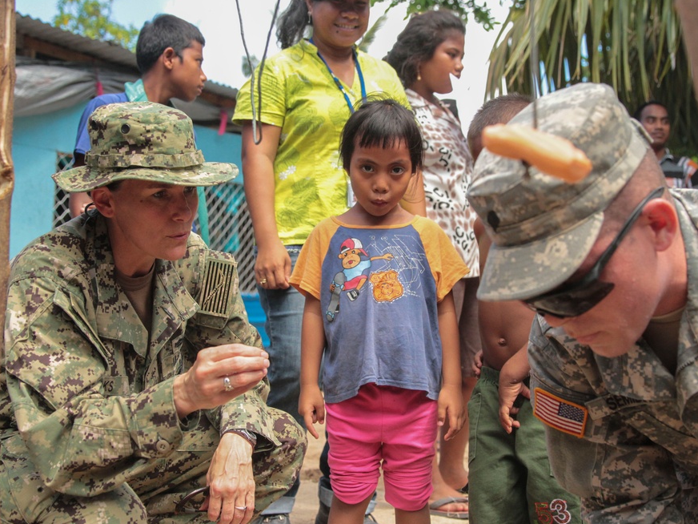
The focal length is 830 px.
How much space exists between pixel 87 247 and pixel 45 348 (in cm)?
36

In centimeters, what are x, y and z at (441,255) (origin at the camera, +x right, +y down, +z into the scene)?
(32, -2, 290)

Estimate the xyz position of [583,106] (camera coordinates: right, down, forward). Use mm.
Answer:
(429, -285, 1511)

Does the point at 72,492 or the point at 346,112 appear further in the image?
the point at 346,112

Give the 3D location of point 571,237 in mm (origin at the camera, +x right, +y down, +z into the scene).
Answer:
(398, -44, 1476)

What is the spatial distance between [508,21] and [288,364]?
4749mm

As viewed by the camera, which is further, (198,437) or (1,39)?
(198,437)

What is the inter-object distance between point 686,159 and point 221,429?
4788 millimetres

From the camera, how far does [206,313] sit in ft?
8.54

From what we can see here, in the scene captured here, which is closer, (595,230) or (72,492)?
(595,230)

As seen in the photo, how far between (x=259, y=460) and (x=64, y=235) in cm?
87

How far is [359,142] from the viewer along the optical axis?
114 inches

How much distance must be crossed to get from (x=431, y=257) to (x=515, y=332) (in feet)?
1.25

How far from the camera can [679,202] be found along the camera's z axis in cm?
178

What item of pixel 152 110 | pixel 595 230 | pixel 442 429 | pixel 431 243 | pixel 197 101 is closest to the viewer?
pixel 595 230

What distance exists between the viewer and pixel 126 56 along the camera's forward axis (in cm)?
790

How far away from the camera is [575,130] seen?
4.84 ft

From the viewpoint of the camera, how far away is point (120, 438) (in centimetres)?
211

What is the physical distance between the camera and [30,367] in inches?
84.5

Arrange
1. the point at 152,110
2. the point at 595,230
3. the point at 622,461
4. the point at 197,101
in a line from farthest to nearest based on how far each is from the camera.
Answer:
the point at 197,101, the point at 152,110, the point at 622,461, the point at 595,230

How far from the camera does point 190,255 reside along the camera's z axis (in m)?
2.67

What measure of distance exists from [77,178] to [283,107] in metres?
1.05

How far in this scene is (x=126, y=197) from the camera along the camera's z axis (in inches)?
93.0
